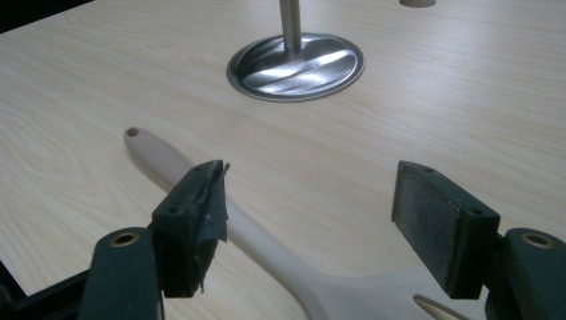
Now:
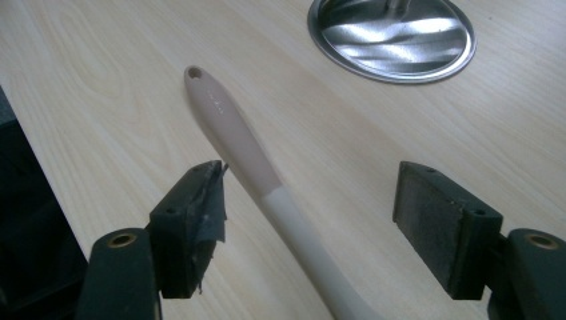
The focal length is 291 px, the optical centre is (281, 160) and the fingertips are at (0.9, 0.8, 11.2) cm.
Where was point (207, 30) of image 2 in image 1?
[142, 101]
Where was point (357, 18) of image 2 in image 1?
[269, 65]
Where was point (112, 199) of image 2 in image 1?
[66, 254]
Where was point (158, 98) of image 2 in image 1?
[103, 161]
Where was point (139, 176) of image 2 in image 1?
[92, 228]
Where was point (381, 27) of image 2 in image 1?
[290, 66]
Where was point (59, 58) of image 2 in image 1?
[7, 154]
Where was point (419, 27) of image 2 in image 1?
[320, 59]
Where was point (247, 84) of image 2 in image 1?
[182, 131]
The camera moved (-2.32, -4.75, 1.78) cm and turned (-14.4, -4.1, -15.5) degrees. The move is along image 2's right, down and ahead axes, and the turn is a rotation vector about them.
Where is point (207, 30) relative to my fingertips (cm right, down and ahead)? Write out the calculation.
Same point in image 1: (142, 101)
Lens distortion: small
Without the rotation = (142, 101) rotated by (14.4, 4.1, 15.5) degrees = (186, -13)
Shift in y = -13 - 30 = -43 px
Pixels from centre = -13 - 160 = -173 px
Depth = (focal length * move down - pixels from centre * move ahead) / shift = (291 * (-4.75) - (-173) * 1.78) / (-43) = (-1382.25 - (-307.94)) / (-43) = -1074.31 / (-43) = 25.0 cm
Right of the camera ≈ -6.4 cm
Down from the camera ≈ -11.3 cm
From the fingertips = (right, down, depth) - fingertips = (-6.4, -11.3, 25.0) - (0.9, 0.8, 11.2) = (-7.3, -12.1, 13.8) cm
Would the fingertips close on that exact spot? no
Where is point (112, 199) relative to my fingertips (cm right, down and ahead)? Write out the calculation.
Same point in image 1: (66, 254)
Lens distortion: small
Without the rotation = (66, 254) rotated by (14.4, 4.1, 15.5) degrees = (95, 123)
Shift in y = 123 - 199 = -76 px
Pixels from centre = 123 - 160 = -37 px
Depth = (focal length * move down - pixels from centre * move ahead) / shift = (291 * (-4.75) - (-37) * 1.78) / (-76) = (-1382.25 - (-65.86)) / (-76) = -1316.39 / (-76) = 17.3 cm
Right of the camera = (x - centre x) * depth / focal length = (112 - 281) * 17.3 / 291 = -10.0 cm
Down from the camera = (y - centre y) * depth / focal length = (199 - 160) * 17.3 / 291 = 2.3 cm
From the fingertips = (right, down, depth) - fingertips = (-10.0, 2.3, 17.3) - (0.9, 0.8, 11.2) = (-10.9, 1.5, 6.1) cm
Would the fingertips close on that exact spot? no
